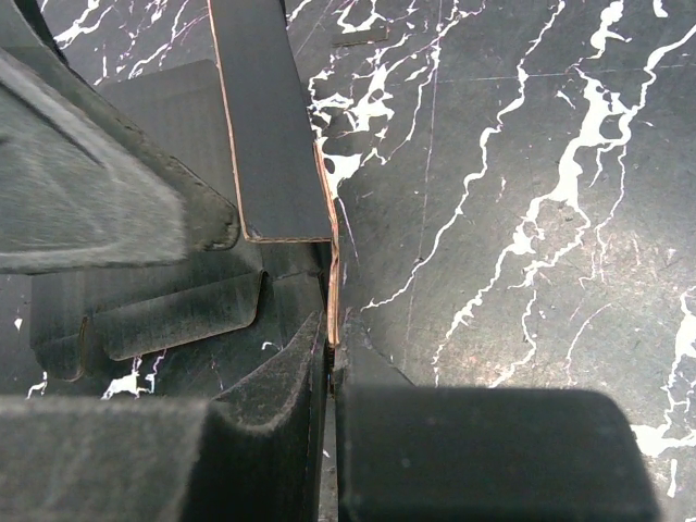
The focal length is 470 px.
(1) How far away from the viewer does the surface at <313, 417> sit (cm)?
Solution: 10.0 centimetres
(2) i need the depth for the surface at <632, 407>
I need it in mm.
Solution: 157 millimetres
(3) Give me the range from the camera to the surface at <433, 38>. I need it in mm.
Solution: 236 millimetres
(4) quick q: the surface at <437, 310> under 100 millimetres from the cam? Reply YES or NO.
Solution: NO
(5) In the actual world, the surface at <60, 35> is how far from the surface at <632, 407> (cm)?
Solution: 38.0 centimetres
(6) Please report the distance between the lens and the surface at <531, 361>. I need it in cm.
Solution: 17.0 centimetres
